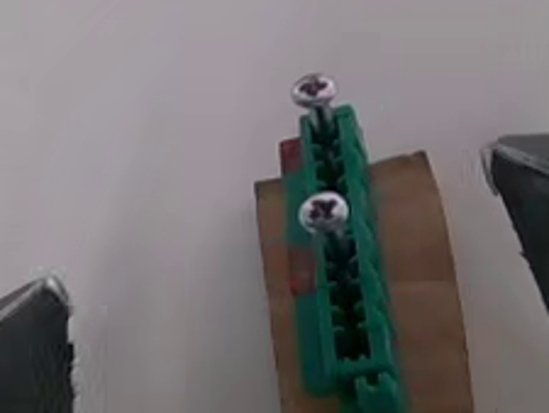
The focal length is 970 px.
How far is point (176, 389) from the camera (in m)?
0.128
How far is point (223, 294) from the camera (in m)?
0.135
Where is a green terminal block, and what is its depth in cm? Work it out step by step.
Position in the image: (345, 323)
Edge pixels: (291, 266), (382, 252)
Size in pixels = sqrt((382 - 291)^2 + (266 - 252)^2) = 92 px
Actual size: about 1.1 cm
Depth = focal length * actual size / size in pixels = 970 * 1.1 / 92 = 11.6 cm
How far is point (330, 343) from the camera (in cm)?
10.8
